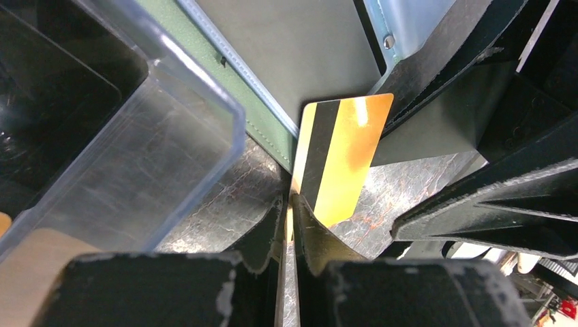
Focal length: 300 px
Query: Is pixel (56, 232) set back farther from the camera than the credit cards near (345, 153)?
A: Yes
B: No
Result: B
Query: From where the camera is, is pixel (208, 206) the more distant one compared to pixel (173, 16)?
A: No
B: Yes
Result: B
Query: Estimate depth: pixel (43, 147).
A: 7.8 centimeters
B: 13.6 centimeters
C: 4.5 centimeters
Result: A
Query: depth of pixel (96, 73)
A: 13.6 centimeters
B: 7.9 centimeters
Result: B
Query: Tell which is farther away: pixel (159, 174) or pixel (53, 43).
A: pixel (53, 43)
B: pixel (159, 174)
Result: B
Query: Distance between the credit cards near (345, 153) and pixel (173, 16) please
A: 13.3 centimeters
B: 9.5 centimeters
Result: B
